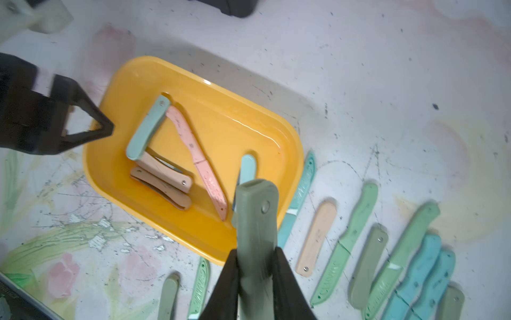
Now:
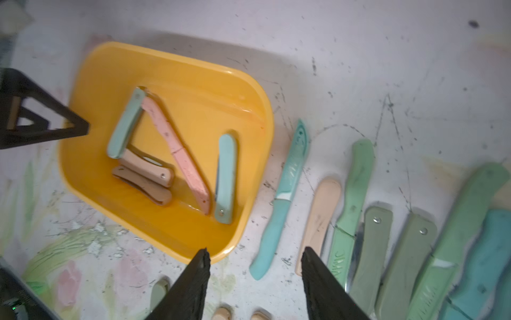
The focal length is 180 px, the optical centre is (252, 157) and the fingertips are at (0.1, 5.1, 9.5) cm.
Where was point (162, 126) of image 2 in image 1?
[187, 137]
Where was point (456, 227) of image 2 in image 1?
[405, 243]
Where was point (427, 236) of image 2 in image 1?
[382, 243]
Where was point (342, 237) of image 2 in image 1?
[341, 251]
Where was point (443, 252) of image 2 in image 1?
[396, 259]
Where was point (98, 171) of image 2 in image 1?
[116, 170]
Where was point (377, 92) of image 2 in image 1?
[369, 141]
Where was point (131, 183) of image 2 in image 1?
[151, 186]
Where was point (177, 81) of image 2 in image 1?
[205, 98]
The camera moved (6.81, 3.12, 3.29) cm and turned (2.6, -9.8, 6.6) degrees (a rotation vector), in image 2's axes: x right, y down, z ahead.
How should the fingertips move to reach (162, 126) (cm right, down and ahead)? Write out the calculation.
In image 1: (187, 137)
Lens distortion: small
With the camera's turn undone = (187, 137) rotated by (-2.6, 9.8, -6.6) degrees = (219, 151)
Shift in x = 219 - 162 = 57 px
Pixels from centre = 219 - 252 = -33 px
Depth = (focal length · move right - pixels from centre · move ahead) / shift = (180 · 6.81 - (-33) · 3.29) / 57 = (1225.8 - (-108.57)) / 57 = 1334.37 / 57 = 23.4 cm
Right of the camera ≈ -11.8 cm
Down from the camera ≈ -3.8 cm
From the fingertips = (right, down, depth) - fingertips = (-11.8, -3.8, 23.4) - (0.1, 5.1, 9.5) = (-11.9, -8.9, 13.9) cm
Would the fingertips close on that exact spot? no
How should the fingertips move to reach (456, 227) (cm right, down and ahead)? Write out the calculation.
In image 1: (405, 243)
Lens distortion: small
With the camera's turn undone = (405, 243) rotated by (-2.6, 9.8, -6.6) degrees = (485, 247)
Shift in x = 485 - 456 = 29 px
Pixels from centre = 485 - 252 = 233 px
Depth = (focal length · move right - pixels from centre · move ahead) / shift = (180 · 6.81 - 233 · 3.29) / 29 = (1225.8 - 766.57) / 29 = 459.23 / 29 = 15.8 cm
Right of the camera ≈ 18.1 cm
Down from the camera ≈ 5.7 cm
From the fingertips = (right, down, depth) - fingertips = (18.1, 5.7, 15.8) - (0.1, 5.1, 9.5) = (18.0, 0.6, 6.3) cm
Would the fingertips close on that exact spot? no
